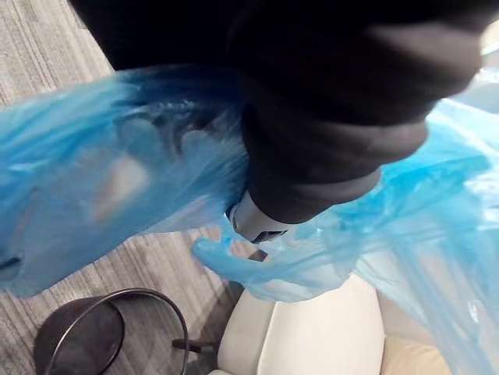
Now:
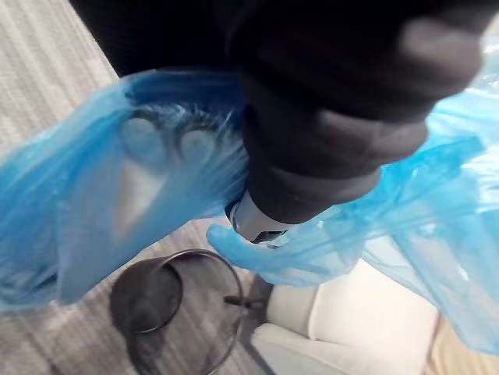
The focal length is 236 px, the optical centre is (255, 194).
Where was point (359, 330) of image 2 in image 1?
[308, 374]
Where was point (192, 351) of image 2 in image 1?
out of view
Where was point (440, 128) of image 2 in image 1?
hidden
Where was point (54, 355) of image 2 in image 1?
out of view
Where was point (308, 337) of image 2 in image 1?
out of view
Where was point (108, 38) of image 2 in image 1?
on the gripper
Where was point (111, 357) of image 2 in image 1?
out of view
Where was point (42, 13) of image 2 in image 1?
out of view
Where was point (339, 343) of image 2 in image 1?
out of view
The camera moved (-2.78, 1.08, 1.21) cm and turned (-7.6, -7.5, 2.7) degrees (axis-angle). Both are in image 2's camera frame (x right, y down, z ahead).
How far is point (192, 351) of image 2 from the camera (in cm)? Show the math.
Match in image 1: out of view, so can't triangulate
Estimated depth: about 67.9 cm
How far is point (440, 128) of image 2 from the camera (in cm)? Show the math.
Match in image 1: hidden, so can't triangulate
Estimated depth: about 11.4 cm
